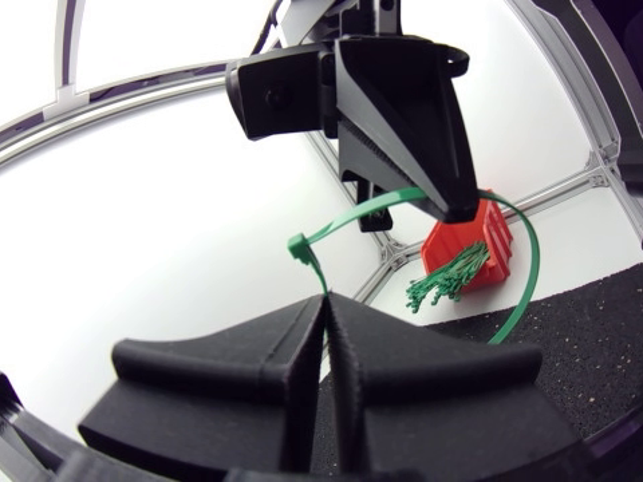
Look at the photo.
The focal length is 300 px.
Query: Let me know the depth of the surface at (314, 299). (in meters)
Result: Roughly 0.103 m.
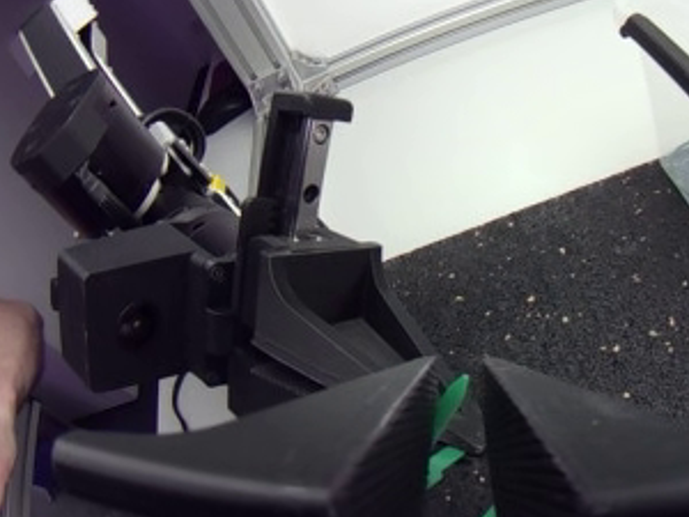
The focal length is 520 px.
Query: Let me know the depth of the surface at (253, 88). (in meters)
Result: Roughly 0.720 m.
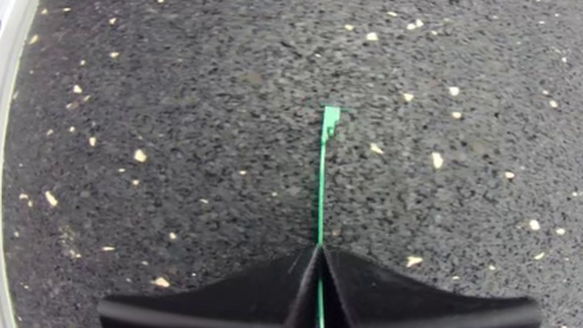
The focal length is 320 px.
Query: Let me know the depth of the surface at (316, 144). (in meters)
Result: Roughly 0.121 m.
